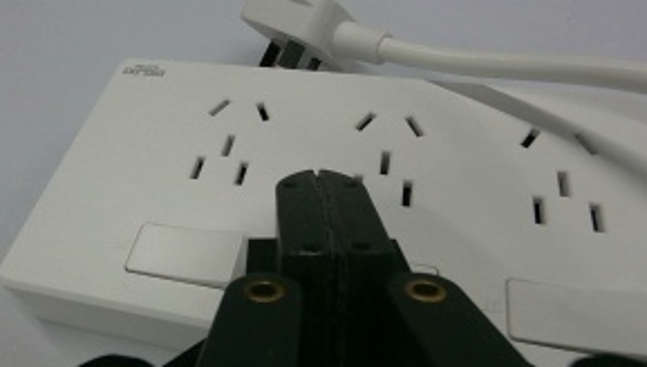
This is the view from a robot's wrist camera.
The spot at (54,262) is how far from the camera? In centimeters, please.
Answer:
11.6 centimeters
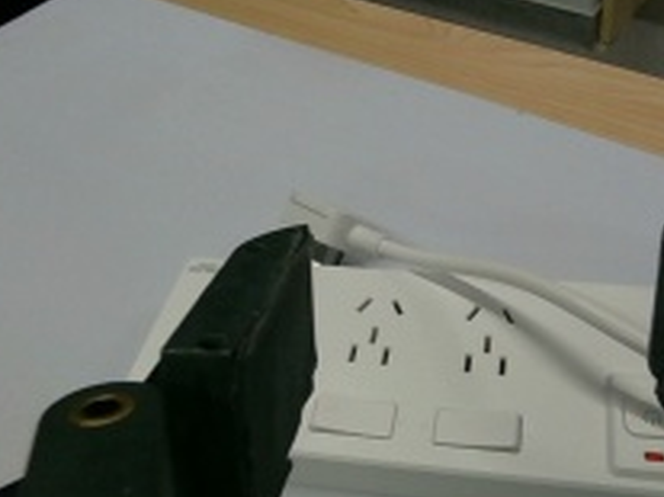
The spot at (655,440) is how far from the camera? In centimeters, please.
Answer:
21.8 centimeters
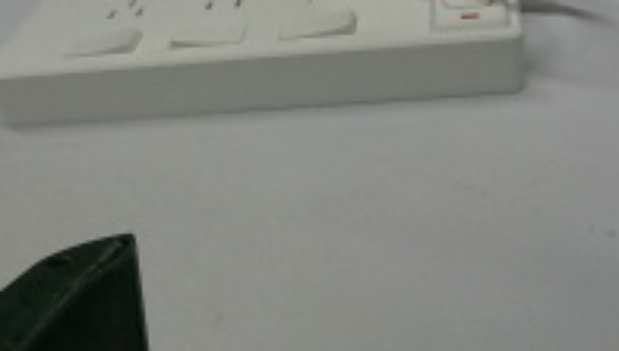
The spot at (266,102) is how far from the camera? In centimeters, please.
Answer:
27.5 centimeters
